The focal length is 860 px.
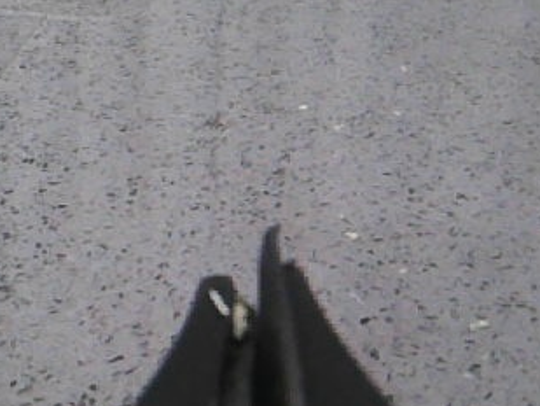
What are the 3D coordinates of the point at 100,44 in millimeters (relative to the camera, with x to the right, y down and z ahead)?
(-68, -63, 339)

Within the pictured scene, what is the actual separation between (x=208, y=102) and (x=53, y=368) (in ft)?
0.422

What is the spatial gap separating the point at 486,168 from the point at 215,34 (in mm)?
131

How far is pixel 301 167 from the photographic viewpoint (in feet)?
0.913

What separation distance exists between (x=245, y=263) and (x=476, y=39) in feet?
0.587

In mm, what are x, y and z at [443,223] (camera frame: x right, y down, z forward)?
(51, 6, 259)

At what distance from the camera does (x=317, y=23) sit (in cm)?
36.9

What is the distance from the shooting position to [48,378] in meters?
0.204

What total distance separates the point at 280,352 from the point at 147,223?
6.38 inches

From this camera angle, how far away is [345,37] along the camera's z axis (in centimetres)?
36.0

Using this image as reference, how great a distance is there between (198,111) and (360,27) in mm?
103

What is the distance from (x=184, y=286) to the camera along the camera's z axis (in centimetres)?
23.1

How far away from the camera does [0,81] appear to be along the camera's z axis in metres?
0.311

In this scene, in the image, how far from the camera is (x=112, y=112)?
0.297 meters

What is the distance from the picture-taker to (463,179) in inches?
10.95

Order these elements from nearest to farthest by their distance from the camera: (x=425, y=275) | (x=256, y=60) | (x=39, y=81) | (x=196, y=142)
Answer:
(x=425, y=275)
(x=196, y=142)
(x=39, y=81)
(x=256, y=60)

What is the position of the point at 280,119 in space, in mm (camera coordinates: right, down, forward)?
(4, -29, 302)

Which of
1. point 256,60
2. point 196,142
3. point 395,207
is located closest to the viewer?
point 395,207

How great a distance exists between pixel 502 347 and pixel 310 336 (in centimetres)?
13.6

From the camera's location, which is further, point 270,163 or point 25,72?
point 25,72

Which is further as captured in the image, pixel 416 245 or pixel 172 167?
pixel 172 167

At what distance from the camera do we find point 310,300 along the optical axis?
0.349ft
